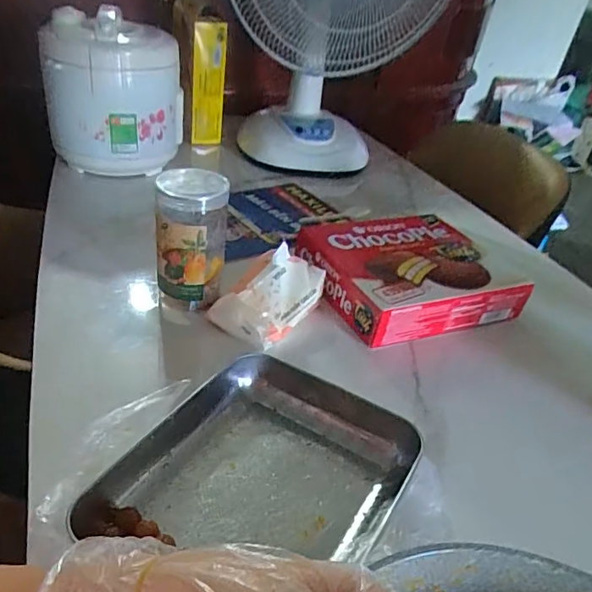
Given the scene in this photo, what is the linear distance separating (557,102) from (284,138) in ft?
4.633

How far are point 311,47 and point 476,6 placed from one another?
78.5 centimetres

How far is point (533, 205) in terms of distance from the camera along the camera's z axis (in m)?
1.099

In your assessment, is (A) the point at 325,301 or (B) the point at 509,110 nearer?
(A) the point at 325,301

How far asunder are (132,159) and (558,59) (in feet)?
5.522

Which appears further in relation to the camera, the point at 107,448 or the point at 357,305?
the point at 357,305

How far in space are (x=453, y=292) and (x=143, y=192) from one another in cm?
59.8

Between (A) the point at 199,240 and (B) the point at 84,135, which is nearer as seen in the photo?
(A) the point at 199,240

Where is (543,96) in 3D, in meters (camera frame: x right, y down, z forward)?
(0.863, -0.691, 2.036)

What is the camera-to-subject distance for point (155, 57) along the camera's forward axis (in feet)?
2.903

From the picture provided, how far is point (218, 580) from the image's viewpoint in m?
0.194

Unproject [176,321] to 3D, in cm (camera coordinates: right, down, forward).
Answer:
(-15.6, 3.4, 65.4)

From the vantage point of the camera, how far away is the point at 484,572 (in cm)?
33.7

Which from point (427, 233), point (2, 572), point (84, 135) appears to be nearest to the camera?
point (2, 572)

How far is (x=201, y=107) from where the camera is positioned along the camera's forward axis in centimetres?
112.0

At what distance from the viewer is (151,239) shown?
952 millimetres

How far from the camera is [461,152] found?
114.8cm

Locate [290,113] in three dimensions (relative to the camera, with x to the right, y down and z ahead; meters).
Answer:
(-0.021, -0.392, 1.189)

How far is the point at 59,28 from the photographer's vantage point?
876mm

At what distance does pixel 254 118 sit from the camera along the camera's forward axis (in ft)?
3.917

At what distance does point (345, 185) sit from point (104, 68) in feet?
1.689

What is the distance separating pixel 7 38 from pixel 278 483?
85.4 centimetres

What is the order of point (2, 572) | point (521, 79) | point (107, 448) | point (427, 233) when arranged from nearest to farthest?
point (2, 572)
point (107, 448)
point (427, 233)
point (521, 79)
